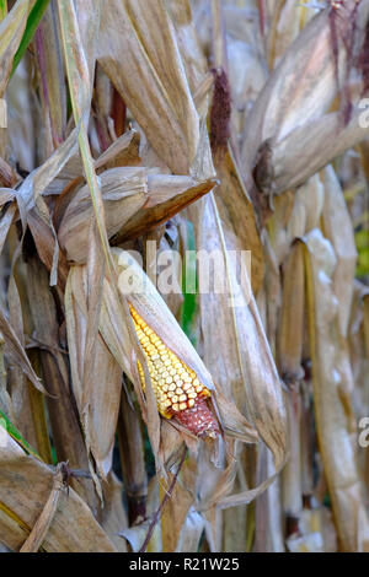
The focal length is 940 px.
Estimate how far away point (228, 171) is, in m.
0.972
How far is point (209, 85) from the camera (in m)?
0.946
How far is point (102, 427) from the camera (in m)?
0.863
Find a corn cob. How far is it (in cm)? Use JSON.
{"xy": [174, 383], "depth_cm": 81.1}
